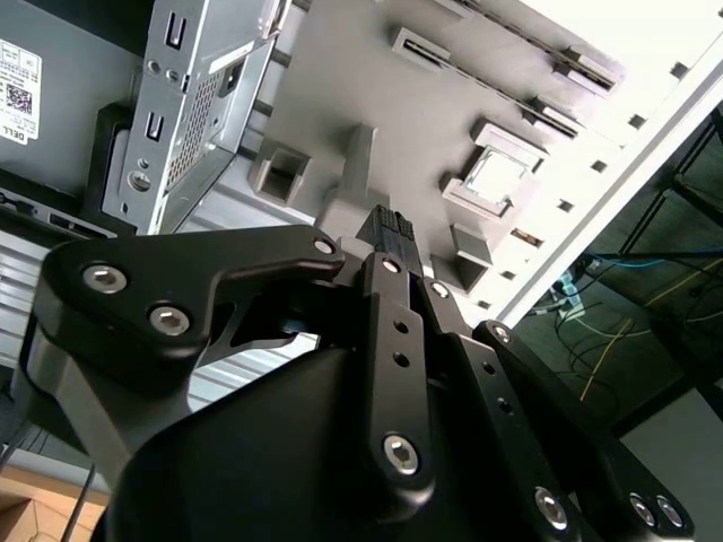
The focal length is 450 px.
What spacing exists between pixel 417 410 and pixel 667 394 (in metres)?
1.993

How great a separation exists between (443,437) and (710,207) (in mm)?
1380

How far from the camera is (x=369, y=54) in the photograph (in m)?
0.312

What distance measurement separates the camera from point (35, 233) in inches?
8.30

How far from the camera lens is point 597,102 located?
1.053 feet

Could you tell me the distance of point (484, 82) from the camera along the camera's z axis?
0.316m

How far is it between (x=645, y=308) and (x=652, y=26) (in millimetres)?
1376

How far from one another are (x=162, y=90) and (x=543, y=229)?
0.325 metres

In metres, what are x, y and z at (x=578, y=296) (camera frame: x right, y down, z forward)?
(0.690, 0.087, 1.402)

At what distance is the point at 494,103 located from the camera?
32.6 cm

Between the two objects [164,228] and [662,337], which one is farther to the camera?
[662,337]

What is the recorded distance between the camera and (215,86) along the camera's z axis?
0.880 feet

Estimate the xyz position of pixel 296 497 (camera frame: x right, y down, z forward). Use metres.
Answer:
(-0.009, 0.031, 0.060)

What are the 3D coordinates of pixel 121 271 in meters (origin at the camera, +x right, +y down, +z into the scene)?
(-0.041, 0.000, 0.076)

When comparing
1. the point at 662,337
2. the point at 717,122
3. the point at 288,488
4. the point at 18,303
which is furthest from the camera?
the point at 662,337

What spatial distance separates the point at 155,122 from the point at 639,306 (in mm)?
1586

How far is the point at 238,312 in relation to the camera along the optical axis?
100 mm

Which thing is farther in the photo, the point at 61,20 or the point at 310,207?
the point at 310,207

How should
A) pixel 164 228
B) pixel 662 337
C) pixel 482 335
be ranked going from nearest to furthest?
pixel 482 335 → pixel 164 228 → pixel 662 337

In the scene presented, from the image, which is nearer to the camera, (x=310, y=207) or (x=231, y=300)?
(x=231, y=300)

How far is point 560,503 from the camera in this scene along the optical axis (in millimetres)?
68

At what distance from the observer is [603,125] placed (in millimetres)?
337

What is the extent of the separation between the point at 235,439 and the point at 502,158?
31.8 centimetres
